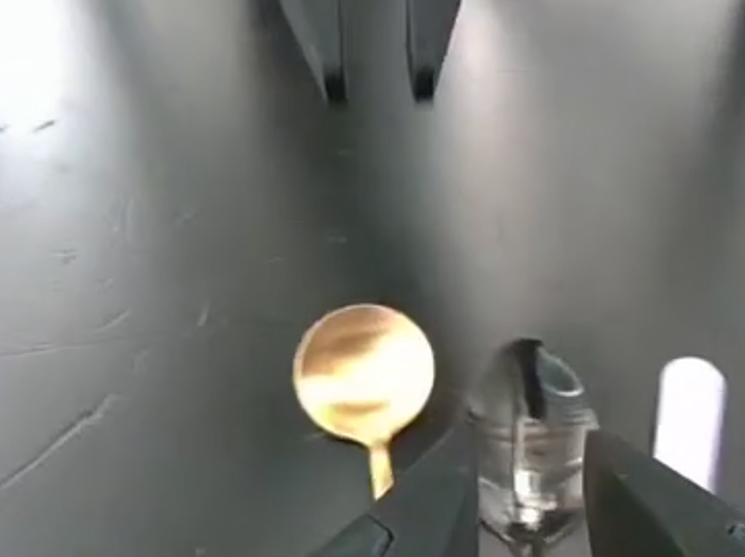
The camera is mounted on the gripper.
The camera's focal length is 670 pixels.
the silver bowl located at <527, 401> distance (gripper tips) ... 53 mm
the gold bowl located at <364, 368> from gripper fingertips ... 94 mm
